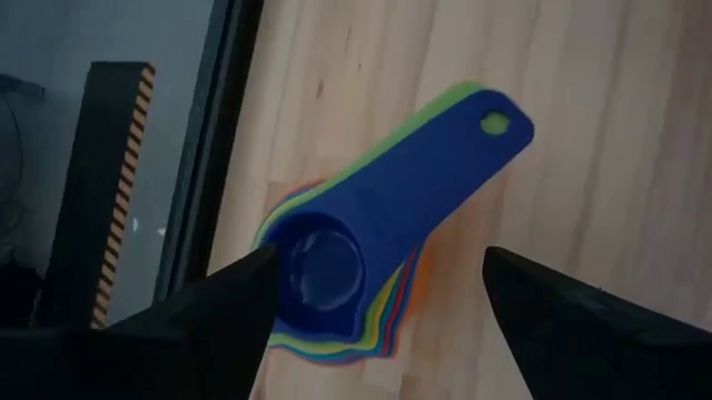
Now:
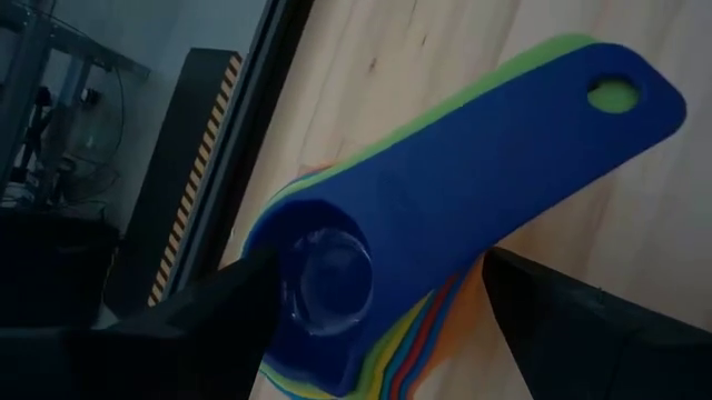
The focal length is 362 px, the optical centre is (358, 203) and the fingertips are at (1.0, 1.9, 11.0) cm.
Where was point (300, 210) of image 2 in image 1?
[299, 220]
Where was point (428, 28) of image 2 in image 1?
[362, 55]
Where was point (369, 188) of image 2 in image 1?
[351, 200]
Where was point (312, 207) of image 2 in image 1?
[308, 217]
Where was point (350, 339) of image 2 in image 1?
[353, 303]
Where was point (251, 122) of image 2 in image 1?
[220, 143]
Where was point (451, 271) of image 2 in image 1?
[413, 247]
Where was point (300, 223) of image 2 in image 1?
[302, 231]
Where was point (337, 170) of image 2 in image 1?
[324, 189]
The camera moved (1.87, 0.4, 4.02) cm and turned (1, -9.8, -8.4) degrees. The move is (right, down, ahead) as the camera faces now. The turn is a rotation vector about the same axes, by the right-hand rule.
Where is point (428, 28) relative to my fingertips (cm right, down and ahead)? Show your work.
Match in image 1: (362, 55)
Lens distortion: small
Corrected for the turn = (362, 55) rotated by (-1, 9.8, 8.4) degrees = (446, 66)
Disparity in y = 66 - 28 = 38 px
Pixels from centre = 66 - 203 = -137 px
Depth = (focal length * move down - pixels from centre * move ahead) / disparity = (362 * 0.4 - (-137) * 4.02) / 38 = (144.8 - (-550.74)) / 38 = 695.54 / 38 = 18.3 cm
Right of the camera = (x - centre x) * depth / focal length = (428 - 358) * 18.3 / 362 = 3.5 cm
Down from the camera = (y - centre y) * depth / focal length = (28 - 203) * 18.3 / 362 = -8.8 cm
Offset = (right, down, depth) - fingertips = (3.5, -8.8, 18.3) - (1.0, 1.9, 11.0) = (2.5, -10.7, 7.3) cm
Between the fingers? no
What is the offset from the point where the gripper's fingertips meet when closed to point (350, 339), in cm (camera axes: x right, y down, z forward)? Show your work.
Match in image 1: (353, 303)
Lens distortion: small
Corrected for the turn = (353, 303) rotated by (-1, 9.8, 8.4) degrees = (400, 313)
Disparity in x = 400 - 350 = 50 px
Pixels from centre = 400 - 358 = 42 px
Depth = (focal length * move right - pixels from centre * move ahead) / disparity = (362 * 1.87 - 42 * 4.02) / 50 = (676.94 - 168.84) / 50 = 508.1 / 50 = 10.2 cm
Right of the camera = (x - centre x) * depth / focal length = (350 - 358) * 10.2 / 362 = -0.2 cm
Down from the camera = (y - centre y) * depth / focal length = (339 - 203) * 10.2 / 362 = 3.8 cm
Offset = (right, down, depth) - fingertips = (-0.2, 3.8, 10.2) - (1.0, 1.9, 11.0) = (-1.2, 1.9, -0.8) cm
Between the fingers? maybe
